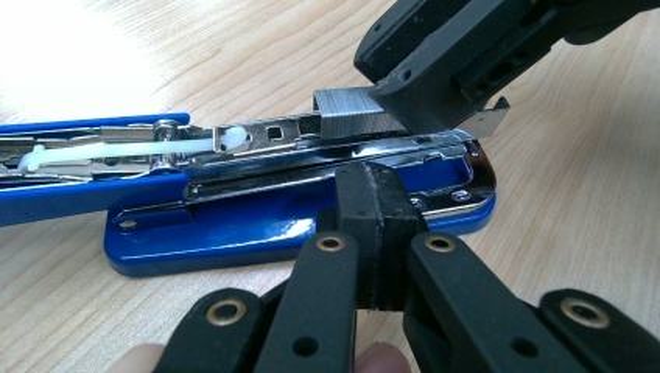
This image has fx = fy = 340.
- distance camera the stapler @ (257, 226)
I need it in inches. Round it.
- 4 in from the camera.
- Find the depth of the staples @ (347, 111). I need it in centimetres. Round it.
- 10 cm.
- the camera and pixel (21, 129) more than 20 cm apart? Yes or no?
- no
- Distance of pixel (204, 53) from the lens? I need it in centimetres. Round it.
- Its depth is about 17 cm.
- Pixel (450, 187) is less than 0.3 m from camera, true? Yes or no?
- yes
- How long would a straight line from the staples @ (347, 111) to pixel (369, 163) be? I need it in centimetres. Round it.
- About 2 cm apart.
